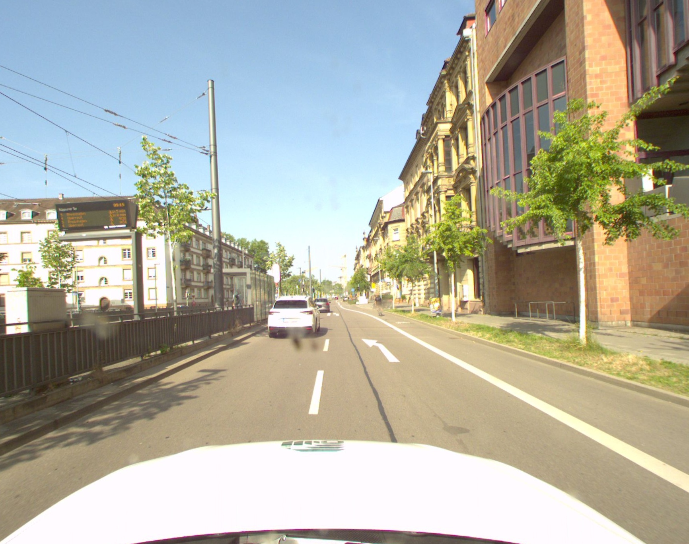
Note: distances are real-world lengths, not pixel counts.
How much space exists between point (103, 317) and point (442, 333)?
12761 millimetres

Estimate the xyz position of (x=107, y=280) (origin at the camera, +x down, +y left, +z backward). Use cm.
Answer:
(132, 3692, -5644)

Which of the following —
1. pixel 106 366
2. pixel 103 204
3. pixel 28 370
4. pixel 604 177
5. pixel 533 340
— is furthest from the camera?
pixel 533 340

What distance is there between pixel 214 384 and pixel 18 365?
2.87 metres

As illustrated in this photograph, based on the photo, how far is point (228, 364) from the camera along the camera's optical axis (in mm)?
8556

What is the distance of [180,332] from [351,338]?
6377 mm

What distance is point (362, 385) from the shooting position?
6.62 metres

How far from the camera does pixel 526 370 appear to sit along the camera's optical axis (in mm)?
8027

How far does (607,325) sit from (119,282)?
200 feet

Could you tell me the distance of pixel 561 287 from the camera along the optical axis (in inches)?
696

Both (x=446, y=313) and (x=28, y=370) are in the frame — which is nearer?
(x=28, y=370)

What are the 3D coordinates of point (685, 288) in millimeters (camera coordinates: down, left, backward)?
(492, -9399, -11784)

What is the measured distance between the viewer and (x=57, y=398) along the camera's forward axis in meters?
4.86

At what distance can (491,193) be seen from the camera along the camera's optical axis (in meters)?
10.5

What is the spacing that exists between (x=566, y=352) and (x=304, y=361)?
6036 millimetres

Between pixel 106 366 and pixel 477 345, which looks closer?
pixel 106 366

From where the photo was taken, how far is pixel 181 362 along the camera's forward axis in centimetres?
822

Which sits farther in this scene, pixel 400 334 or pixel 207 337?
pixel 400 334

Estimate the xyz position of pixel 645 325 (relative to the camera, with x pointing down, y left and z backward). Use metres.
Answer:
(1.73, -9.42, -13.19)

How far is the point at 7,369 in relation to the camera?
4264 mm

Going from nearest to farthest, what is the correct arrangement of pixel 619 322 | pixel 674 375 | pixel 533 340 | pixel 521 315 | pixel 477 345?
pixel 674 375, pixel 533 340, pixel 477 345, pixel 619 322, pixel 521 315

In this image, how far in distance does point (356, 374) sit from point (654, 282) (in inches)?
423

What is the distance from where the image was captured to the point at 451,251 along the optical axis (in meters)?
19.3
